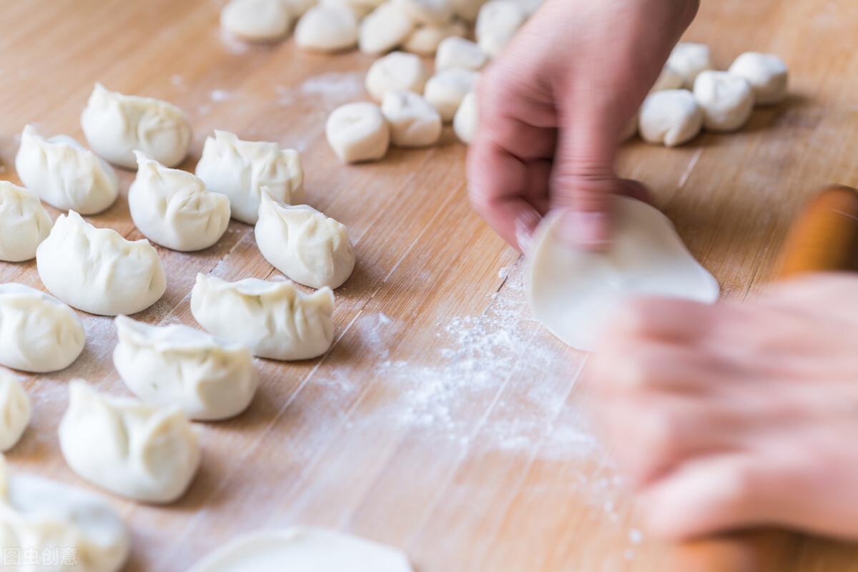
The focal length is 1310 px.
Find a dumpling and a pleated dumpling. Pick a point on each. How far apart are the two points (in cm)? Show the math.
Dumpling: at (185, 369), depth: about 51.5 cm
Pleated dumpling: at (266, 317), depth: about 54.2 cm
Difference across the image: about 3.5 cm
Depth difference = 54.2 - 51.5 = 2.7 cm
Straight-line distance = sqrt(difference across the image^2 + depth difference^2) = sqrt(3.5^2 + 2.7^2) = 4.4 cm
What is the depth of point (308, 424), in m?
0.528
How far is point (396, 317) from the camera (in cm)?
57.1
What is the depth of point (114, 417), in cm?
49.2
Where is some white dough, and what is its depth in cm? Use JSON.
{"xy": [610, 272], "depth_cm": 55.5}
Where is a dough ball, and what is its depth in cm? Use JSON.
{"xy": [357, 132], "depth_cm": 64.1}
